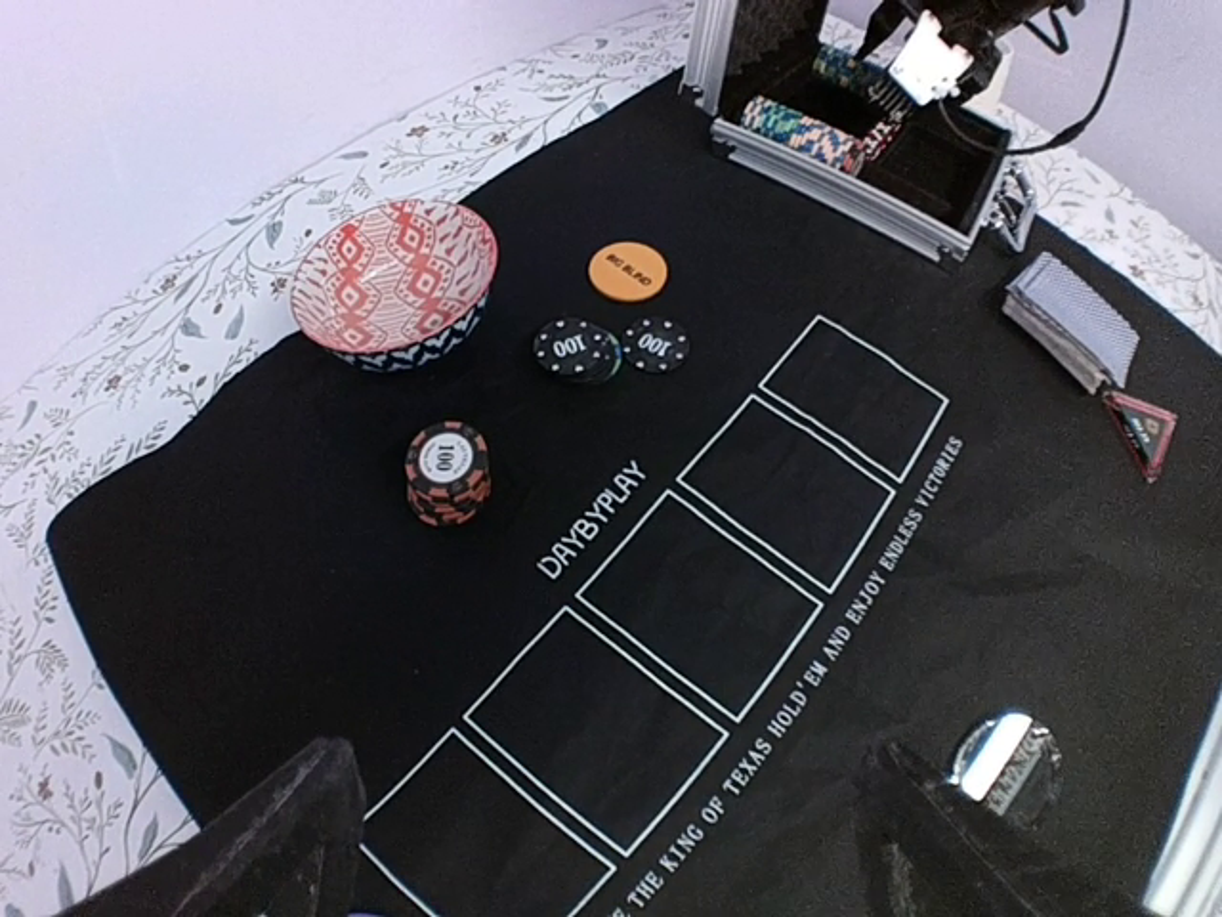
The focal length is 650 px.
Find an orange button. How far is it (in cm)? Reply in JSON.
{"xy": [627, 270], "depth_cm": 39.4}
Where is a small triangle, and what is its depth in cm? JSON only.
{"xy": [1140, 430], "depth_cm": 33.3}
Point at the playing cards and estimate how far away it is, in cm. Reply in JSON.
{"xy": [1074, 316], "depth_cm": 34.9}
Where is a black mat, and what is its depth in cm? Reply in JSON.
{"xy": [230, 572], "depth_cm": 29.7}
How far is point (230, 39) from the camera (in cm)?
34.6
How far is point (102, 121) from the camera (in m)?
0.313
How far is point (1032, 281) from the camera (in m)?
0.367
